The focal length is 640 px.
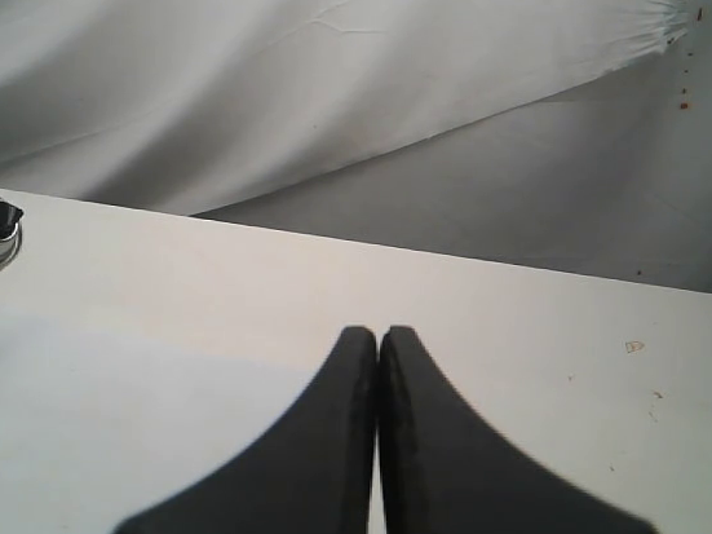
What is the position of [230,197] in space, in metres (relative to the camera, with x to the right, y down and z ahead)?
(-0.221, -0.124, 1.125)

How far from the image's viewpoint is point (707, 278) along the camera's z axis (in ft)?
2.991

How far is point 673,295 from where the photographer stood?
0.659 m

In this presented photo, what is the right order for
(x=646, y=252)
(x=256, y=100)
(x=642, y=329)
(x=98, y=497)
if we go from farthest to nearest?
(x=256, y=100) > (x=646, y=252) > (x=642, y=329) > (x=98, y=497)

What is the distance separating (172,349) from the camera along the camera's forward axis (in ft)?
1.805

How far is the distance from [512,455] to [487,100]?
0.879 meters

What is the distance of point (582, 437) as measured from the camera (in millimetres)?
458

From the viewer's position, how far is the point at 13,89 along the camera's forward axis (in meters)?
1.156

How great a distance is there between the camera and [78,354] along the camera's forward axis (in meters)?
0.541

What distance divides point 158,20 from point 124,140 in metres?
0.227

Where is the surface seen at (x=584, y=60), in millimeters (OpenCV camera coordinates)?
(303, -274, 830)

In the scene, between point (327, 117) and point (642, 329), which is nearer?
point (642, 329)

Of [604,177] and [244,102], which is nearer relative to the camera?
[604,177]

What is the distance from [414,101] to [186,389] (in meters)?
0.593

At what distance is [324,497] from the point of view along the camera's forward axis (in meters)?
0.063

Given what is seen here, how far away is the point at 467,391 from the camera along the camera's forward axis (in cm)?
50.6

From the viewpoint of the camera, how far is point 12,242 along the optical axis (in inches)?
17.99

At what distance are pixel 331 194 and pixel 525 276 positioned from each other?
45.2cm

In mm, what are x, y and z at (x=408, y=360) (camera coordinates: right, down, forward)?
(8, 15, 101)

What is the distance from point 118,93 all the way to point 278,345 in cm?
73.8

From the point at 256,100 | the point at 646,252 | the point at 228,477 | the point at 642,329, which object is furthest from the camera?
the point at 256,100

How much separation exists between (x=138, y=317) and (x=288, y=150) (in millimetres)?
505

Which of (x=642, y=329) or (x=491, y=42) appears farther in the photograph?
(x=491, y=42)
